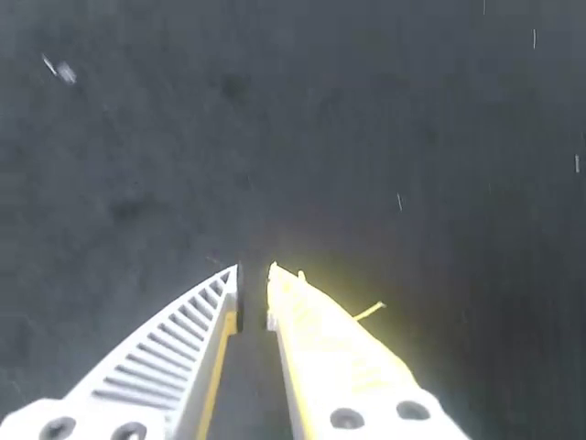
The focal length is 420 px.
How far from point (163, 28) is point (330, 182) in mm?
129

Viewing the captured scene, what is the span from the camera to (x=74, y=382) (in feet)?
0.514

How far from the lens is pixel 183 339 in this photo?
93mm

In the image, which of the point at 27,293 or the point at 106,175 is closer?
the point at 27,293

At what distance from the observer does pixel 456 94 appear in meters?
0.219

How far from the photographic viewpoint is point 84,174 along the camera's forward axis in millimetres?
192

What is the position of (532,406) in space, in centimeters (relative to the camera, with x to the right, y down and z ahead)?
(9.7, 7.5, 16.2)

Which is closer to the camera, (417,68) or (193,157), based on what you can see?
(193,157)

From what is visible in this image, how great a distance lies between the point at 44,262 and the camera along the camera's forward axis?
0.575 ft

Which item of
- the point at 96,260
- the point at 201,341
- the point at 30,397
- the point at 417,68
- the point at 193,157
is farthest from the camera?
the point at 417,68

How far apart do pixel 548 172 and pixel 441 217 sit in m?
0.062

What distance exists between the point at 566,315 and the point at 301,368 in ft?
0.488

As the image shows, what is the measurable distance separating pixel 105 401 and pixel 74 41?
0.696ft

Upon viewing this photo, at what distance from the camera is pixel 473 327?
172mm

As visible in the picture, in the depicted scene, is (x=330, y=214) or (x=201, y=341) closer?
(x=201, y=341)

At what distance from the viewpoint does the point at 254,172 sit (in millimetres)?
195

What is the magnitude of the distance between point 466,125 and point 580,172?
0.195 ft

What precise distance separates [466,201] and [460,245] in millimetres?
23

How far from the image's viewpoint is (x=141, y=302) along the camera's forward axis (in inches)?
6.68

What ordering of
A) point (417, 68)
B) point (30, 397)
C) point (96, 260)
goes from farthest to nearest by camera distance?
point (417, 68) > point (96, 260) > point (30, 397)

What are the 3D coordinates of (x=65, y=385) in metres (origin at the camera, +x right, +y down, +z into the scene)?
(-0.081, 0.064, 0.156)

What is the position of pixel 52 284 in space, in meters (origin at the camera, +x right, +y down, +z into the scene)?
(-0.094, 0.029, 0.172)

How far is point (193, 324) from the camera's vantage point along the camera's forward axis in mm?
98
